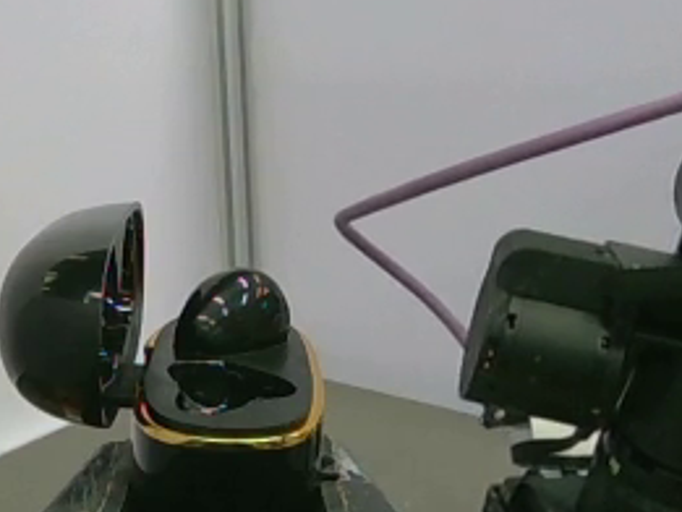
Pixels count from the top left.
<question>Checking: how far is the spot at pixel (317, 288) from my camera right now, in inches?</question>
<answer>Estimated at 41.0 inches.</answer>
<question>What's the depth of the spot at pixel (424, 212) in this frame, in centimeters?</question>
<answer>It's about 95.0 centimeters away.</answer>
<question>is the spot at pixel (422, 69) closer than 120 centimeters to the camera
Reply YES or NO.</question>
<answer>YES</answer>
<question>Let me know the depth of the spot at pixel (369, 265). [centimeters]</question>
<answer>Estimated at 99.7 centimeters.</answer>
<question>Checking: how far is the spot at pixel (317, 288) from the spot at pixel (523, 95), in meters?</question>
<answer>I'd say 0.292 meters.</answer>
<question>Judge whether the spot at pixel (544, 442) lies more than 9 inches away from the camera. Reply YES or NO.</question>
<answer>YES</answer>
